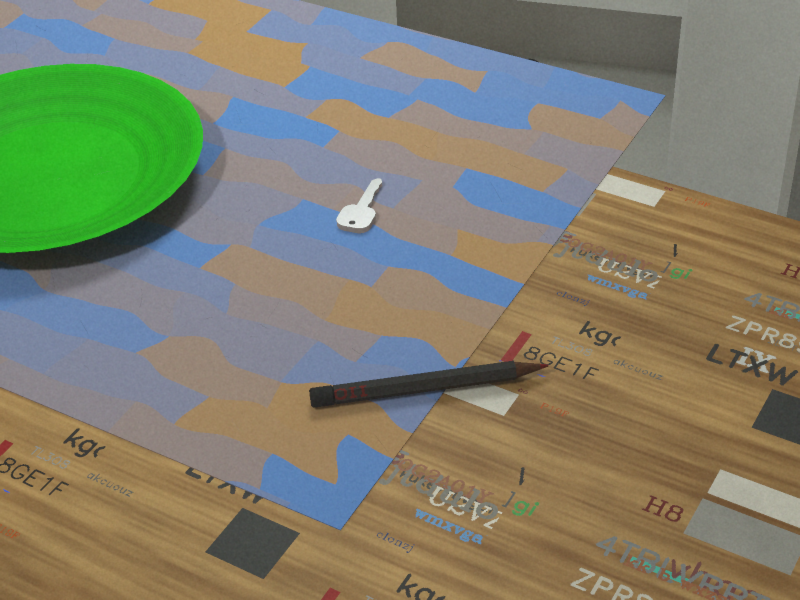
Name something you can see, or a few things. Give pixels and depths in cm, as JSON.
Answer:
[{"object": "key", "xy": [360, 212], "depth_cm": 84.5}]

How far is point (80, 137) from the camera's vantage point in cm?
91.2

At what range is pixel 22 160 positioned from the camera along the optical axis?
89.6 cm

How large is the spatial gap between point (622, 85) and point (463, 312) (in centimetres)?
24.0

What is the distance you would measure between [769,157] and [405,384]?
43.37 inches

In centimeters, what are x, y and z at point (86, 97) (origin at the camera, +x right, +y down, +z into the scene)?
(-19.9, -12.8, 93.2)

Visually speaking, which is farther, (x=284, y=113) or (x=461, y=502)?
(x=284, y=113)

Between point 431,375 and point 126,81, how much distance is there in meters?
0.326

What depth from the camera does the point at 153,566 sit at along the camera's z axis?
2.172 ft

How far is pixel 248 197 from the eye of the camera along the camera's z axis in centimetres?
86.6

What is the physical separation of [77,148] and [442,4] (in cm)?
142.9

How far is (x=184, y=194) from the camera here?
2.855 feet

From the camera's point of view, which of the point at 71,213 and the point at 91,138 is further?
the point at 91,138

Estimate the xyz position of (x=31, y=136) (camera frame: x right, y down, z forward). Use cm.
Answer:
(-22.9, -10.2, 91.5)

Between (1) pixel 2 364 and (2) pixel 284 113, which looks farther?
(2) pixel 284 113

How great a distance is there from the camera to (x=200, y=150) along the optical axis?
0.867m

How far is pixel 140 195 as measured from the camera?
85.3 cm

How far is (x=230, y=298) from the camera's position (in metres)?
0.798
